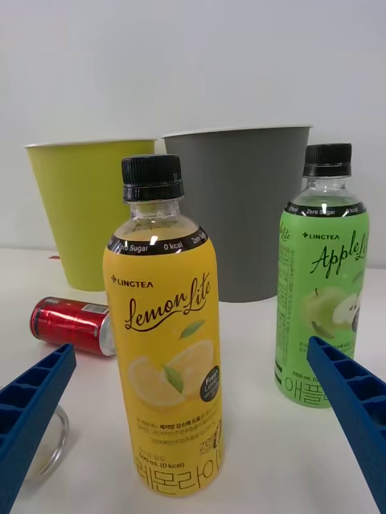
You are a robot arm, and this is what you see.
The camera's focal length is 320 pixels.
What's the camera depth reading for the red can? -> 33.7 cm.
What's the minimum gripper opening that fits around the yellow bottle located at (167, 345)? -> 5.7 cm.
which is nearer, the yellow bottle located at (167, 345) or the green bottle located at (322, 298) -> The yellow bottle.
